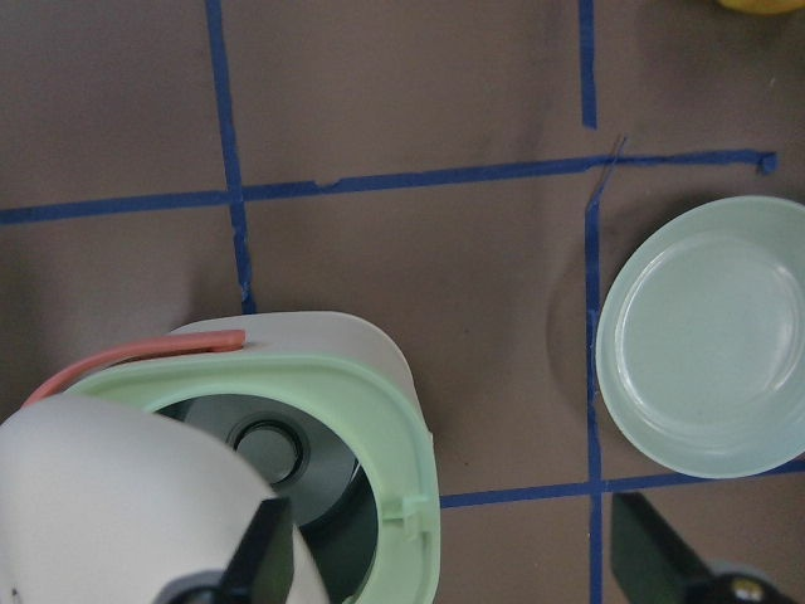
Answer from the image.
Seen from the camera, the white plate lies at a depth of 0.419 m.
